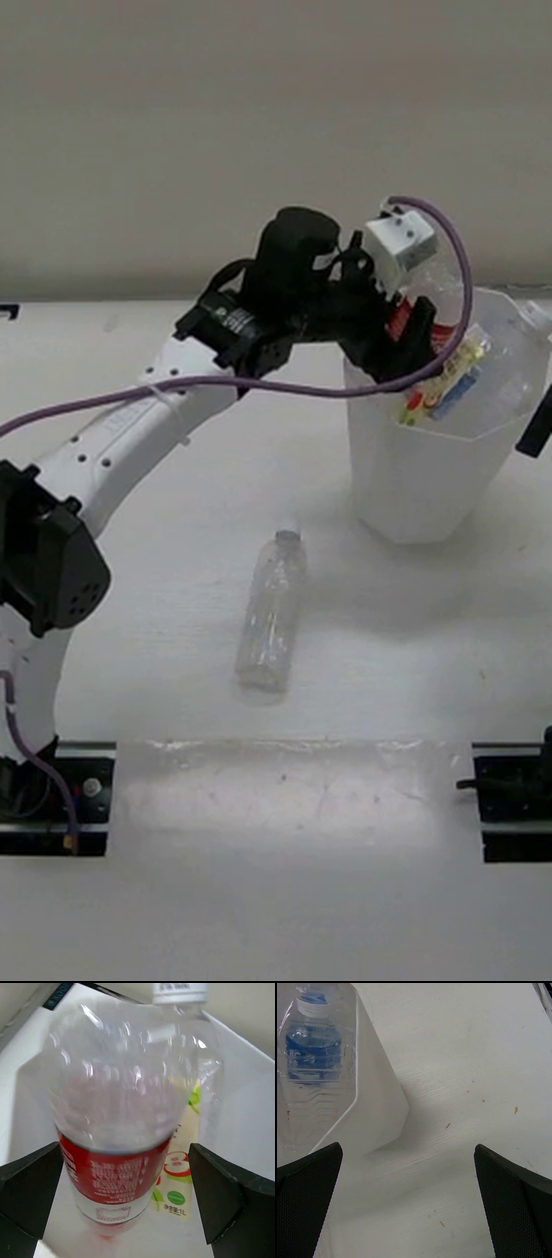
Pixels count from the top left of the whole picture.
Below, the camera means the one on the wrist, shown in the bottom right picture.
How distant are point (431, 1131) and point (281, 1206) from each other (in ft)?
1.190

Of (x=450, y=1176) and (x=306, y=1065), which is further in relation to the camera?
(x=450, y=1176)

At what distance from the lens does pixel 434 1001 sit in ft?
1.533

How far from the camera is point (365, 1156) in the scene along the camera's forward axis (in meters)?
0.458

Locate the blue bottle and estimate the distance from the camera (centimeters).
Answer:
(311,1057), 26.8 centimeters

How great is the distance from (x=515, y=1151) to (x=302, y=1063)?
369 millimetres

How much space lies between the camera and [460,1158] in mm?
422

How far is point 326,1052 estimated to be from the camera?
0.267 metres

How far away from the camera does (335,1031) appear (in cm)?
26.0

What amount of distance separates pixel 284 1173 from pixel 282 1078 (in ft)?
0.733

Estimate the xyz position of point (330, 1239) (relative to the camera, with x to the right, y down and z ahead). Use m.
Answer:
(-0.171, 0.244, 0.452)

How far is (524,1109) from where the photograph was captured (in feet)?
1.346

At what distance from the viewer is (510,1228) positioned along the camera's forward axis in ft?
0.299

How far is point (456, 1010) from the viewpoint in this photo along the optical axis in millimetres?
456

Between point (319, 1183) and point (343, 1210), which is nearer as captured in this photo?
point (319, 1183)

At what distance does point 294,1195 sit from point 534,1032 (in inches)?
18.65

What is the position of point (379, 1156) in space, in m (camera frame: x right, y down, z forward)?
(-0.070, 0.073, 0.452)
